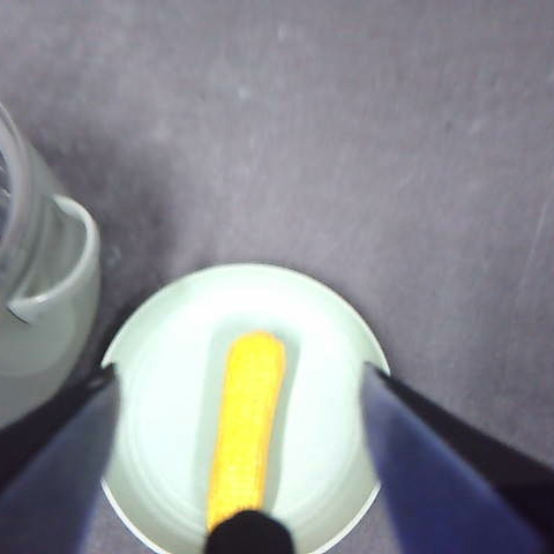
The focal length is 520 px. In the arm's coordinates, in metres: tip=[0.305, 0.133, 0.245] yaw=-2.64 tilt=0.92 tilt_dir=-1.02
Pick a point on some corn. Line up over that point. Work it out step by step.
Corn: pixel (256, 360)
Where the gripper would land: (258, 497)
Error right in the image ≈ 0.000 m
Error up in the image ≈ 0.080 m
Image right, in the arm's axes = (cos(yaw), sin(yaw)) = (cos(-2.64), sin(-2.64)) = (-0.877, -0.481)
Image up, in the arm's axes = (-sin(yaw), cos(yaw)) = (0.481, -0.877)
Move = error right × image right + error up × image up = 0.000 × (-0.877, -0.481) + 0.080 × (0.481, -0.877) = (0.038, -0.070) m
New position = tip + move = (0.305, 0.133) + (0.038, -0.070) = (0.343, 0.063) m
Length of the move = √(0.038² + (-0.070)²) = 0.080 m
Lined up before the move (within 0.02 m)? 0.080 ≥ 0.02, so no
